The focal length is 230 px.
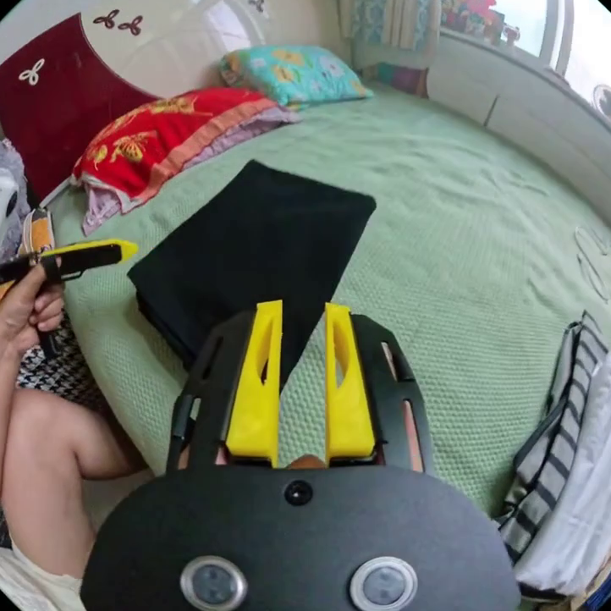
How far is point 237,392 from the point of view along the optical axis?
72mm

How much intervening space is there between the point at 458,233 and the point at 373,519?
1.231 feet

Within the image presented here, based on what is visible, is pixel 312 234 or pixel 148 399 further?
pixel 312 234

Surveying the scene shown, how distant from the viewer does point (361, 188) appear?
356 millimetres

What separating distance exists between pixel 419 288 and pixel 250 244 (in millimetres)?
207

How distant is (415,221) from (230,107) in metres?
0.506

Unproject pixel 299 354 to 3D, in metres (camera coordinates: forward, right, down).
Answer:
(0.219, -0.005, 0.046)

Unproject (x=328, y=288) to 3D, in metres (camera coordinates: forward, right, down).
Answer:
(0.248, 0.025, -0.019)

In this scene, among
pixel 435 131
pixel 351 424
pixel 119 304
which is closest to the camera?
pixel 351 424

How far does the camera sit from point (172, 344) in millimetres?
229

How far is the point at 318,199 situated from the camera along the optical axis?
31.5cm

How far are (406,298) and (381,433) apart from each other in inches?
8.57

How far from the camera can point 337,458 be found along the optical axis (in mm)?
58

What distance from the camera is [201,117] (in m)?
0.409

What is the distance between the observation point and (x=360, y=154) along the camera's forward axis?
1.411 feet

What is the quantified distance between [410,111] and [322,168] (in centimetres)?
63.4

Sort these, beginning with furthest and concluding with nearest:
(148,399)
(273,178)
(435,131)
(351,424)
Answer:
(435,131)
(273,178)
(148,399)
(351,424)

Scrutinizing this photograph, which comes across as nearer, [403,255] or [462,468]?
[462,468]

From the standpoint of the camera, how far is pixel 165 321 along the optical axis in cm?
23.1

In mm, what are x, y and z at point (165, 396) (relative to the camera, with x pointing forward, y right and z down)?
(212, -148, 95)

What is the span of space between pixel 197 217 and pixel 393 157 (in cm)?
40.4

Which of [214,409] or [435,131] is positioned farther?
[435,131]

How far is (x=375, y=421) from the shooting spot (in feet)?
0.209
